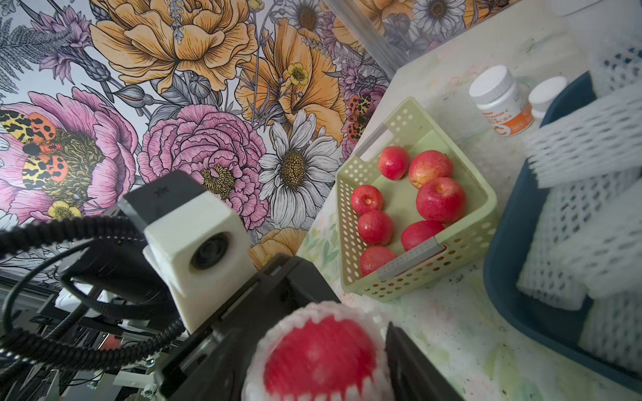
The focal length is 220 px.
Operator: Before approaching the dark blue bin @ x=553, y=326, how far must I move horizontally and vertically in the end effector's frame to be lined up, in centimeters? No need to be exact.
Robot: 20 centimeters to the right, then 8 centimeters down
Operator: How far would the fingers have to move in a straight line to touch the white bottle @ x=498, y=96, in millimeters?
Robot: 337 millimeters
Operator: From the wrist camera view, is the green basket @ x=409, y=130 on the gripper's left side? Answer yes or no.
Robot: no
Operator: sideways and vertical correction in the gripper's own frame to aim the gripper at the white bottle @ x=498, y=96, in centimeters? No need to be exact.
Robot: 22 centimeters to the right, then 8 centimeters up
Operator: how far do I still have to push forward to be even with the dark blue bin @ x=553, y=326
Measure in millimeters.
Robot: 67 millimeters
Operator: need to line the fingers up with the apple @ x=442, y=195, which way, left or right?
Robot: right
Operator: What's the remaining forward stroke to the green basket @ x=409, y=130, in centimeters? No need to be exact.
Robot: 40 centimeters
